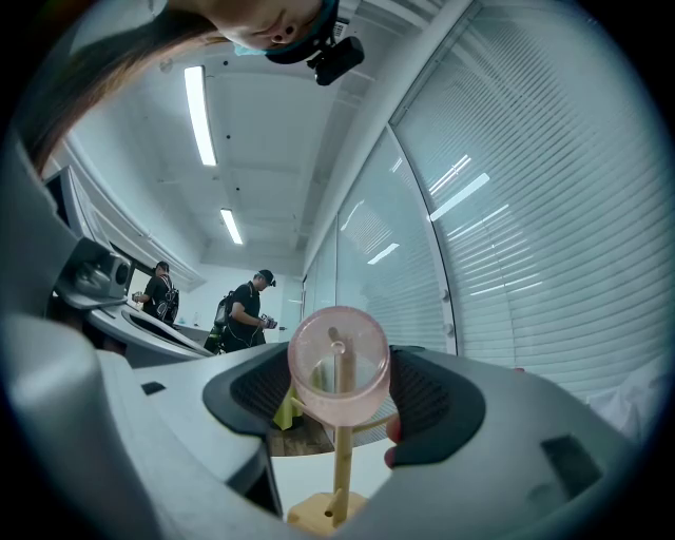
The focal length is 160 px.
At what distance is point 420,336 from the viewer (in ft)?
1.679

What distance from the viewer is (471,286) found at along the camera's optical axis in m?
0.372

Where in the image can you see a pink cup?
(341, 369)

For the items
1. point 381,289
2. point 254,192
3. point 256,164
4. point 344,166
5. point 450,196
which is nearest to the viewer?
point 450,196

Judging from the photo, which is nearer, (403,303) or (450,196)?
(450,196)

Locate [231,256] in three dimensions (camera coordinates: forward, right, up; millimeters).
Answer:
(3610, -2751, 264)

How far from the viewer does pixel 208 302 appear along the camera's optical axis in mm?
3097

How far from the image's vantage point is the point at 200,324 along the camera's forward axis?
2883mm

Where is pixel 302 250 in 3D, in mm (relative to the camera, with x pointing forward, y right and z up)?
(4181, -996, 447)

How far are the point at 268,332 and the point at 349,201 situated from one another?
321.0 centimetres

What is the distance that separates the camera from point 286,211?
2981mm

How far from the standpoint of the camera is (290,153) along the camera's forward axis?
75.33 inches

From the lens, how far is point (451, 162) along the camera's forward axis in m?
0.444

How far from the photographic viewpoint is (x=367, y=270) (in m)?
0.950

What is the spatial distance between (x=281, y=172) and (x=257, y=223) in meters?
1.482

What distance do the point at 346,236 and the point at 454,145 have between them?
103.6 cm

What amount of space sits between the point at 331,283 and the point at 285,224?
231.9cm

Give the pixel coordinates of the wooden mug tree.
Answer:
(339, 464)
